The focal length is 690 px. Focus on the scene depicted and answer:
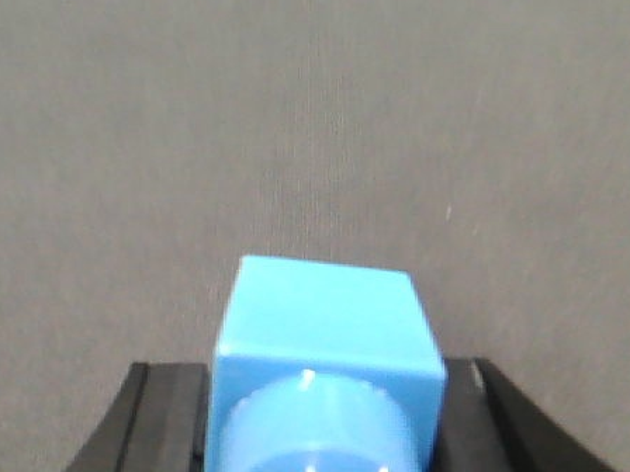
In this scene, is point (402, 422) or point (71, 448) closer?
point (402, 422)

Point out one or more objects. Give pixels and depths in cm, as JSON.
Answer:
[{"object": "belt", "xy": [308, 80], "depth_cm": 41.7}, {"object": "blue block", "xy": [328, 323], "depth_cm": 10.5}]

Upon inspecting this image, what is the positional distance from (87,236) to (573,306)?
243mm

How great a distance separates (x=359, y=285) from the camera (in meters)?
0.119

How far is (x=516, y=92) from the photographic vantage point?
0.400 m

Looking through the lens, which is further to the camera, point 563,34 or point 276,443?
point 563,34

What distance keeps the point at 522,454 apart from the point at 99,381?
0.259 m

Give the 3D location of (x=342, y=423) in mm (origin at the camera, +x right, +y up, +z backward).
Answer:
(3, -24, -89)

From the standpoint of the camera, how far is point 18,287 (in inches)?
13.77

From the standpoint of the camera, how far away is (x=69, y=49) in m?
0.454

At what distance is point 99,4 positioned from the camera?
1.573ft

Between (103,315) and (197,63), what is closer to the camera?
(103,315)

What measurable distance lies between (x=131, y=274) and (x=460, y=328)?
0.162 m

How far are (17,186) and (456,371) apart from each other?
33.8cm

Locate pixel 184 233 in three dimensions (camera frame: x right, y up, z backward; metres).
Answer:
(-0.067, 0.001, -0.359)

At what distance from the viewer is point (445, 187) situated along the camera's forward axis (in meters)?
0.363

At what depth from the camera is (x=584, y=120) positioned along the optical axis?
384mm

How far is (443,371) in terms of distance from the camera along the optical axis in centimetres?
9.6
